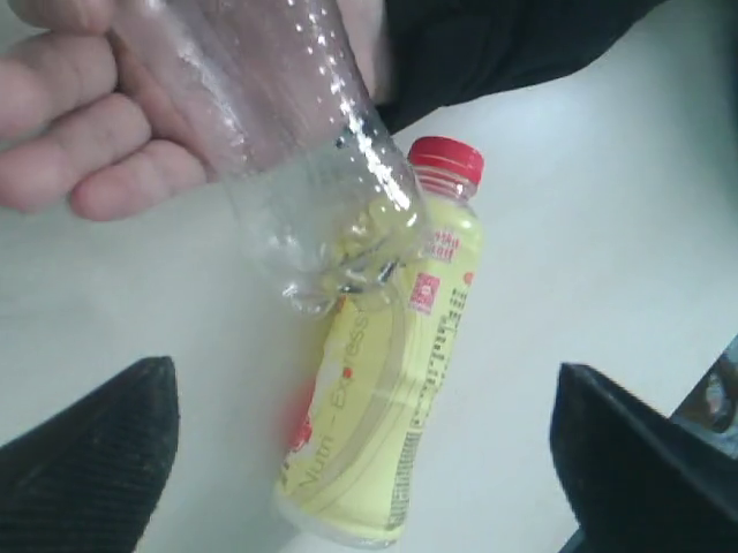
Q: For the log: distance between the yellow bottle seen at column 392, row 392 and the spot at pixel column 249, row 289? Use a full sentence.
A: The spot at pixel column 249, row 289 lies at a distance from the yellow bottle seen at column 392, row 392 of about 8.4 cm.
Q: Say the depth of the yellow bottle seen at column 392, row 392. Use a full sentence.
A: In camera coordinates, the yellow bottle seen at column 392, row 392 has a depth of 25.4 cm.
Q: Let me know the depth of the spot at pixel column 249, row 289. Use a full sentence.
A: Measured from the camera, the spot at pixel column 249, row 289 is 27.4 cm away.
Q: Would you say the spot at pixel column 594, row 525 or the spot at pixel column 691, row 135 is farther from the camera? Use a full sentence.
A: Seen from the camera, of the spot at pixel column 594, row 525 and the spot at pixel column 691, row 135 the further one is the spot at pixel column 691, row 135.
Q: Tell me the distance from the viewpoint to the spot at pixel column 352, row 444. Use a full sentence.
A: The depth of the spot at pixel column 352, row 444 is 25.2 cm.
